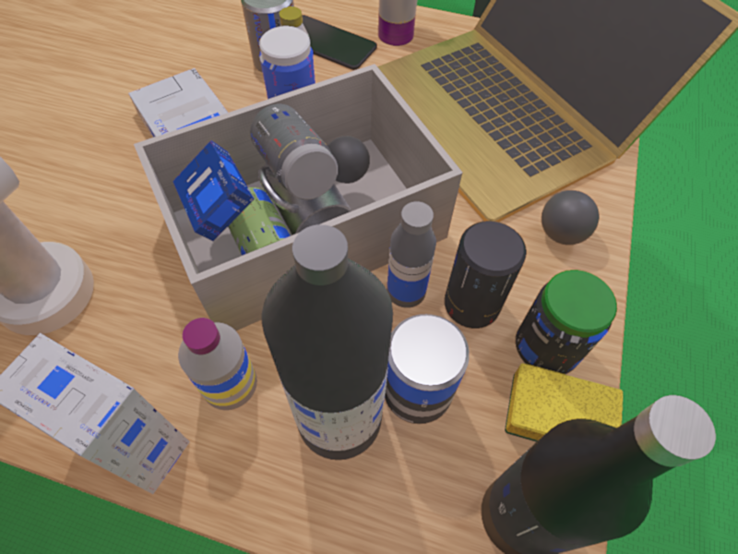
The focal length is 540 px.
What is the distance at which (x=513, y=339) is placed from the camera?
0.608 metres

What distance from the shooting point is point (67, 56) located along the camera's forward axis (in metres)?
0.852

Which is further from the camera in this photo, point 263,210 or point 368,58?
point 368,58

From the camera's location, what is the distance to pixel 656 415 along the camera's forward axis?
258mm

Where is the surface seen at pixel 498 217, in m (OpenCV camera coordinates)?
(0.164, -0.075, 0.683)

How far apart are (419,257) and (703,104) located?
1649 millimetres

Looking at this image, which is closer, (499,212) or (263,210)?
(263,210)

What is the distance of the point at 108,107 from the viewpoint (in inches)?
31.23

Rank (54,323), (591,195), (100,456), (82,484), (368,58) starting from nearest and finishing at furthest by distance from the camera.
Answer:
(100,456) → (82,484) → (54,323) → (591,195) → (368,58)

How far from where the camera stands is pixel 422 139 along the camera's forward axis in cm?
61.4

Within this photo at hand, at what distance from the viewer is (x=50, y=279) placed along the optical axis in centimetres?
58.4

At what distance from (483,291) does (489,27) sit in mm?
530

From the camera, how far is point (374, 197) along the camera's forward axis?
2.323ft

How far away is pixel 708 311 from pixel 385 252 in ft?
3.567

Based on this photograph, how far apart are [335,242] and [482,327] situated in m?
0.354

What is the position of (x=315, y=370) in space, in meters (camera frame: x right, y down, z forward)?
(-0.033, 0.058, 0.337)

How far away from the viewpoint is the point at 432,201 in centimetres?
59.3
